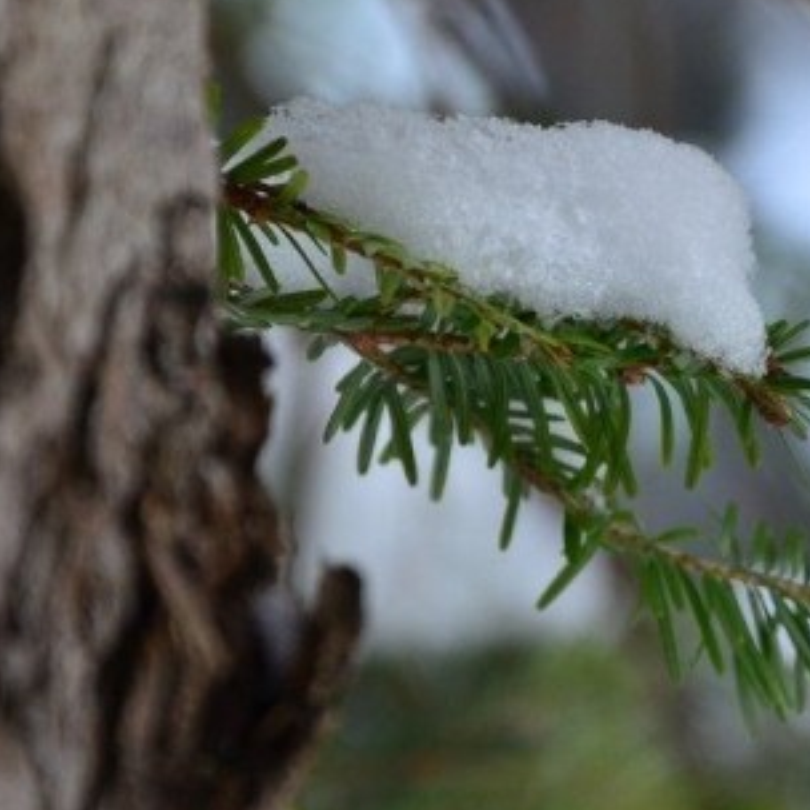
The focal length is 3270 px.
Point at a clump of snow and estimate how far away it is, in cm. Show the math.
Position in the image: (547, 217)
Edges: (270, 126), (750, 275)
Size in the image = √((750 − 270)² + (275 − 126)²) = 503 px
Actual size ≈ 7.3 cm
Distance = focal length × actual size ÷ size in the image = 3270 × 7.3 ÷ 503 = 47.5 cm
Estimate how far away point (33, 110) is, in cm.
39.9
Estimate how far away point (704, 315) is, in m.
0.475
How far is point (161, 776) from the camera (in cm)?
41.2
